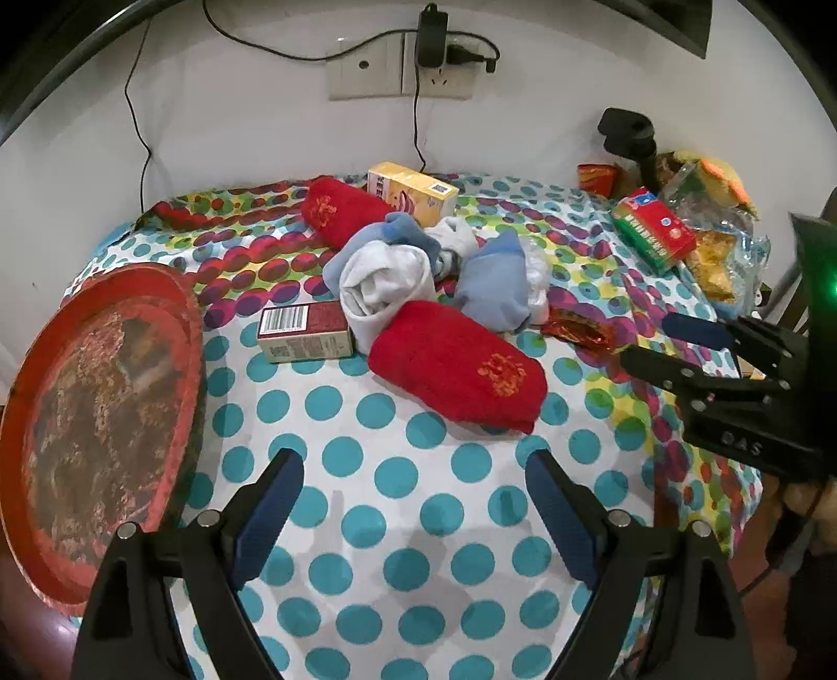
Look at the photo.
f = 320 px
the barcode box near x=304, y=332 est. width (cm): 3.8
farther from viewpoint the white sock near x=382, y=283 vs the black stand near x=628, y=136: black stand
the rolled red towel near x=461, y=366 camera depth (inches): 6.5
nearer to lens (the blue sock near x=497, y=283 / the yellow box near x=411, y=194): blue sock
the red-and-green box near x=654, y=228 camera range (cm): 28.3
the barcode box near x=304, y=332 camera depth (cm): 19.1
